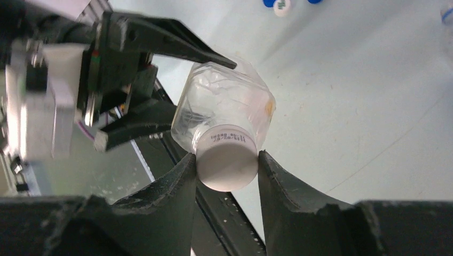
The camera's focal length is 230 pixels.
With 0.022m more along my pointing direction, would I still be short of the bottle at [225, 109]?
Yes
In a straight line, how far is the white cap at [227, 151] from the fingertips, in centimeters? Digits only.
1.3
